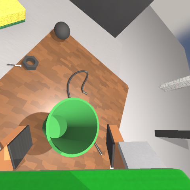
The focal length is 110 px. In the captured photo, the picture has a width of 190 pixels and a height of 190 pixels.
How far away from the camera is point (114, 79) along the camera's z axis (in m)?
0.37

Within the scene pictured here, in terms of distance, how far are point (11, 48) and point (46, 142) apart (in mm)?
204

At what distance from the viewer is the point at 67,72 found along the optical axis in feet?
0.88

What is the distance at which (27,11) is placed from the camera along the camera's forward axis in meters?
0.25

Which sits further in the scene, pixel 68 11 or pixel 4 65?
pixel 68 11

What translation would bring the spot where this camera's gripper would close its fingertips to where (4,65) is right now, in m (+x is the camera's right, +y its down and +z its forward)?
(-0.154, -0.089, 0.112)

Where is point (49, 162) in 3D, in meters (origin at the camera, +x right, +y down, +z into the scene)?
(-0.087, 0.129, 0.197)

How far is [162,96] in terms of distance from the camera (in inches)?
92.48

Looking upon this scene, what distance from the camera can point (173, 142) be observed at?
2.10 metres

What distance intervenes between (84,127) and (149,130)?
1911 mm

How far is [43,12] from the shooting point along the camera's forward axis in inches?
10.81

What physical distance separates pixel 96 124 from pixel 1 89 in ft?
0.59

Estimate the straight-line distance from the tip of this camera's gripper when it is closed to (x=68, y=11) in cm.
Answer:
38.5

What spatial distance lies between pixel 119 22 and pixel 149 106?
177.4 cm

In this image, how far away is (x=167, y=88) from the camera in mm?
2352

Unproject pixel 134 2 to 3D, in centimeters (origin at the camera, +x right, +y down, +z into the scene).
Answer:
(15.6, -36.4, 42.1)

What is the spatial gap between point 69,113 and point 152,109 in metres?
2.10

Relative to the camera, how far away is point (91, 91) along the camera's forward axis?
0.30 meters

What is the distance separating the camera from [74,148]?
0.15 metres

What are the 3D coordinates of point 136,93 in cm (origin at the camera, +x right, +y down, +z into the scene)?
(70.6, -2.3, 182.9)

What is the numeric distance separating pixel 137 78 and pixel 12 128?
2.07 meters
